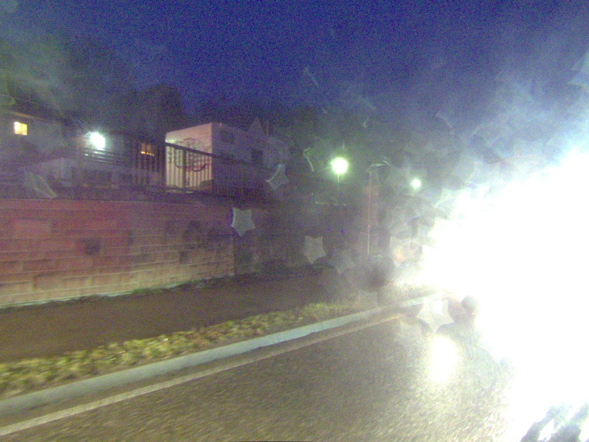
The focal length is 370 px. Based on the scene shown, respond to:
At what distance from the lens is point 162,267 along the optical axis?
22.7 feet

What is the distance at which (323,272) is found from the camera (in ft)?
30.8

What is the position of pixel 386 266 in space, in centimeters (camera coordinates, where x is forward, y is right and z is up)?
(1073, 265, -127)

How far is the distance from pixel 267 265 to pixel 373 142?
5848 cm

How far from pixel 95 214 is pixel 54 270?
1.04m

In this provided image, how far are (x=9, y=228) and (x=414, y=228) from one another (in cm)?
2743

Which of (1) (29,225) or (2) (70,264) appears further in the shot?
(2) (70,264)

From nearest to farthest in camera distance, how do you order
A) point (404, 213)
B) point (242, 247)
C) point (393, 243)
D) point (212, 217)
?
point (212, 217), point (242, 247), point (393, 243), point (404, 213)

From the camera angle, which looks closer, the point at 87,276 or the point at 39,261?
the point at 39,261

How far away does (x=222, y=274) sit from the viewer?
853 cm

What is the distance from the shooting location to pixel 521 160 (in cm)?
2315

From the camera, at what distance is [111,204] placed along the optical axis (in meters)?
6.07

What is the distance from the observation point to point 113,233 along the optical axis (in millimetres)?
6092

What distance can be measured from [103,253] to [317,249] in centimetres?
839

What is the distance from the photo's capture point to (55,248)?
551 cm

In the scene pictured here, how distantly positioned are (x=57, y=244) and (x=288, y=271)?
237 inches

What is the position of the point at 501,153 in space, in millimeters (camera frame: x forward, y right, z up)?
(27711, 15150, 4787)

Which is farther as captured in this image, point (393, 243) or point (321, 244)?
point (393, 243)

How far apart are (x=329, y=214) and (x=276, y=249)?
4.38 m

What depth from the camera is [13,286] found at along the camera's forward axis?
5.13m

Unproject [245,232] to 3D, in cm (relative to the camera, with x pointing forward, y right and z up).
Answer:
(953, -128, -29)

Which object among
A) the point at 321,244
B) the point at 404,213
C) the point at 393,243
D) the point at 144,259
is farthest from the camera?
the point at 404,213

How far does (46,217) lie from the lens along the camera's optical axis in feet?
17.8
